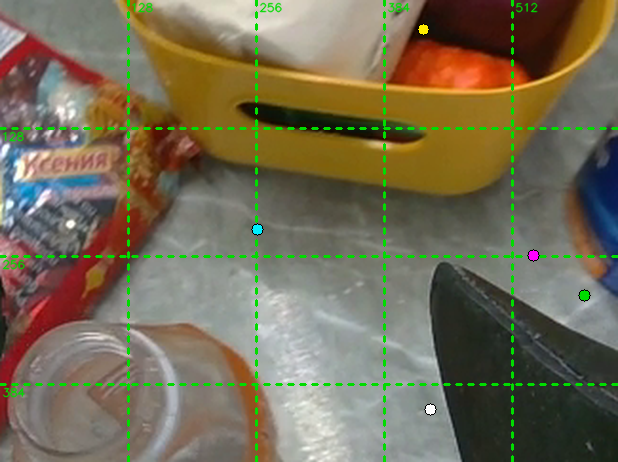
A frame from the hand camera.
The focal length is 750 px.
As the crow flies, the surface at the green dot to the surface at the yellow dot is 14.9 centimeters.
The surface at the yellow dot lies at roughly 34.7 centimeters from the camera.
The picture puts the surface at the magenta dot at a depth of 38.2 centimeters.
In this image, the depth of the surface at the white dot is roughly 35.0 centimeters.
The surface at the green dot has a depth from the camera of 37.3 centimeters.
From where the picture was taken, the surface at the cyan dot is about 38.8 centimeters away.
